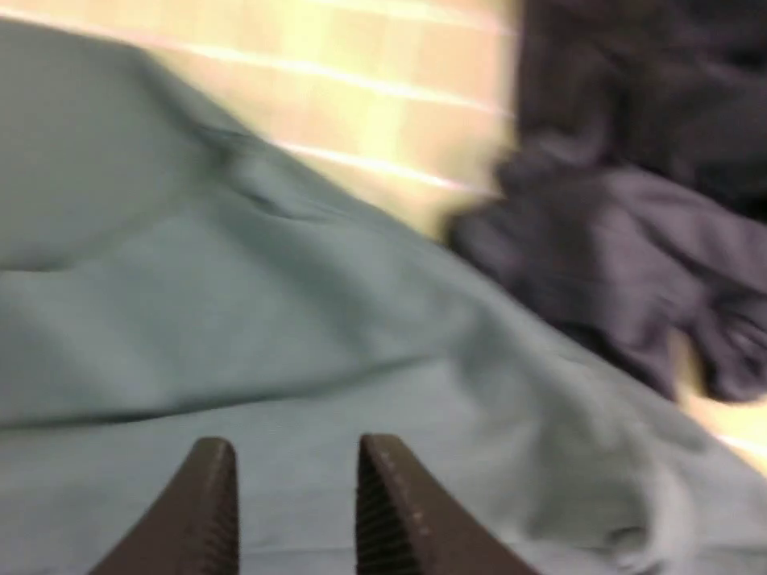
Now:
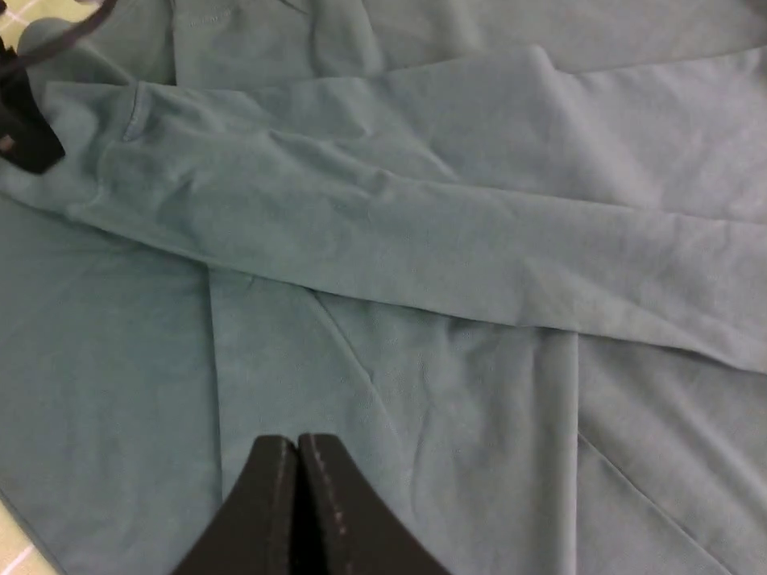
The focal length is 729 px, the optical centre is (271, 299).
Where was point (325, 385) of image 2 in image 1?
out of view
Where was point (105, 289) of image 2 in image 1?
out of view
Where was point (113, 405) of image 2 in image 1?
out of view
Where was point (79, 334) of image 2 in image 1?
out of view
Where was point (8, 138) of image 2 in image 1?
out of view
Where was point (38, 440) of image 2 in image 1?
out of view
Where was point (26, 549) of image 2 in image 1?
out of view
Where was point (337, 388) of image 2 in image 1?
out of view
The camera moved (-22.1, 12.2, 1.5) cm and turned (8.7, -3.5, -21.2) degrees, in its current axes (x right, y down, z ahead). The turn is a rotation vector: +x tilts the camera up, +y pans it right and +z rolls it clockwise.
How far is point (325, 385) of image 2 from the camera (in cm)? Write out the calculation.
Same point in image 1: out of view, so can't triangulate
Depth by eye ≈ 34.8 cm
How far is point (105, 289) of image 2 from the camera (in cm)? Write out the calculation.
Same point in image 1: out of view, so can't triangulate
Depth by eye ≈ 41.0 cm
